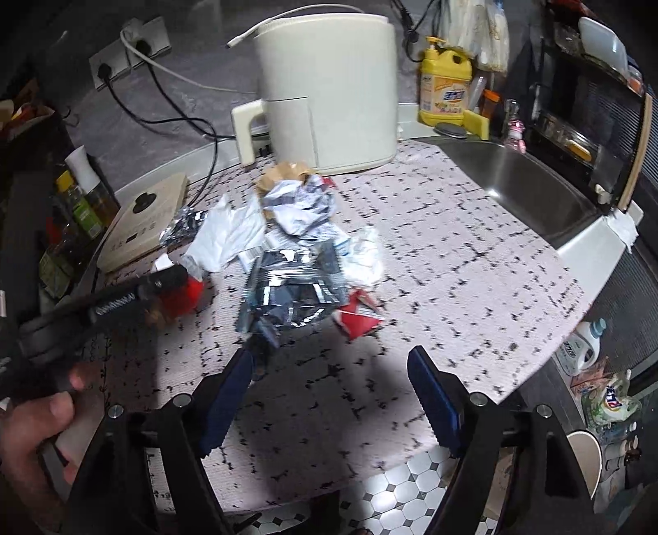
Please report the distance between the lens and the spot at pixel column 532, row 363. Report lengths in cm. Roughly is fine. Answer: 17cm.
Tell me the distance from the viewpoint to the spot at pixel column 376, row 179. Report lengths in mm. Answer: 350mm.
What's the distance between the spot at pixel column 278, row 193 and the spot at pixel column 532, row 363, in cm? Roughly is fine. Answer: 28cm.
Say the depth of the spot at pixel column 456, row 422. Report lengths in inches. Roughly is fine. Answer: 3in.
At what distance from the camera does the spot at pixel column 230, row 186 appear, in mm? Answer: 402mm.
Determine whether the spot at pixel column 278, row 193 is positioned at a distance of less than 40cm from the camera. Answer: Yes.
